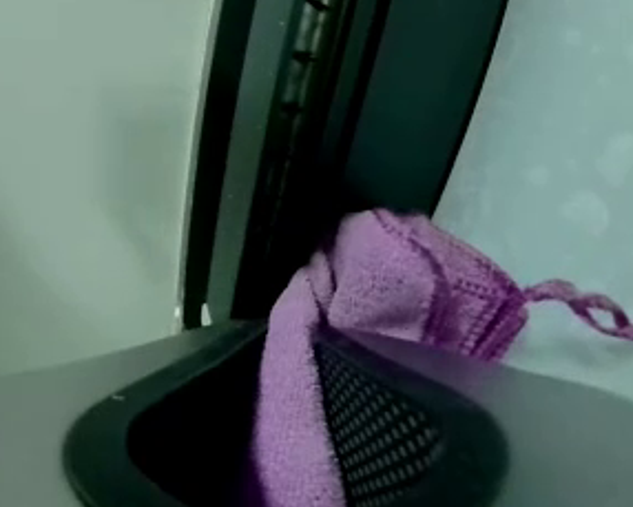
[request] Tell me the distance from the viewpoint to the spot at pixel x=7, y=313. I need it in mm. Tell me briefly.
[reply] The distance from the camera to the spot at pixel x=7, y=313 is 221 mm.
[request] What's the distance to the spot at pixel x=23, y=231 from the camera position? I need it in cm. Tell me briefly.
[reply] The spot at pixel x=23, y=231 appears at a camera distance of 18.2 cm.
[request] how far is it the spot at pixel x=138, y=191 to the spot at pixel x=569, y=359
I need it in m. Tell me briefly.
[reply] Straight-line distance, the spot at pixel x=138, y=191 to the spot at pixel x=569, y=359: 0.221 m.
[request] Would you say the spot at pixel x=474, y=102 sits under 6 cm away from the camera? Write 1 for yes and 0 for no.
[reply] 0
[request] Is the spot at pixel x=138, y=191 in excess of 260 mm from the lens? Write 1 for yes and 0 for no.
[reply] 0
